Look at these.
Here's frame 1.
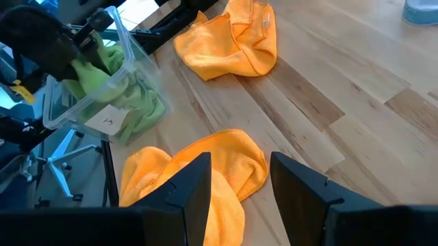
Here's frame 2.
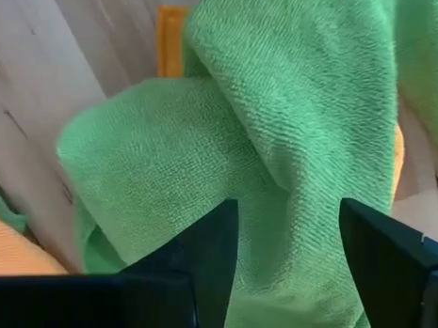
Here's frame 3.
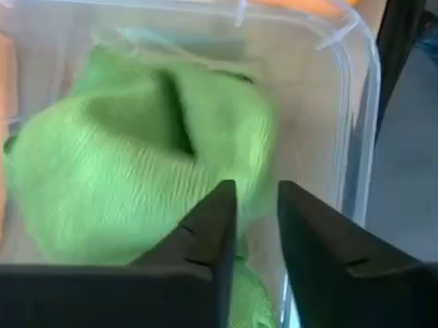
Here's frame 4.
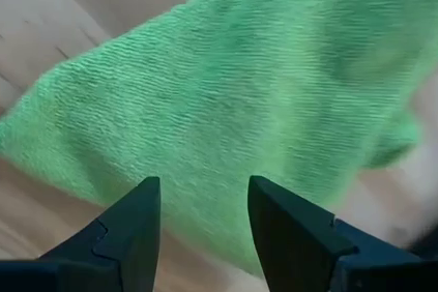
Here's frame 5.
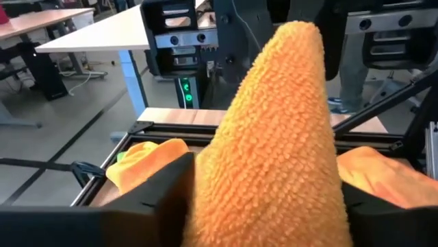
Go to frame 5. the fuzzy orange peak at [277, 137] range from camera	65 mm
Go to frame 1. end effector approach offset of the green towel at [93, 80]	265 mm
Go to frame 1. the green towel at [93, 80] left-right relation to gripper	left
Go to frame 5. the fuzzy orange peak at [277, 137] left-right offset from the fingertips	right 7 mm
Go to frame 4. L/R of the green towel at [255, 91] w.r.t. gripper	right
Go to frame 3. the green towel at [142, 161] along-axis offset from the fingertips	54 mm
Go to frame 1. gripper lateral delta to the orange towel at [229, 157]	left 1 mm
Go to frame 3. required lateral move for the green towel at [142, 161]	left
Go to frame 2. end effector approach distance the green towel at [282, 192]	27 mm
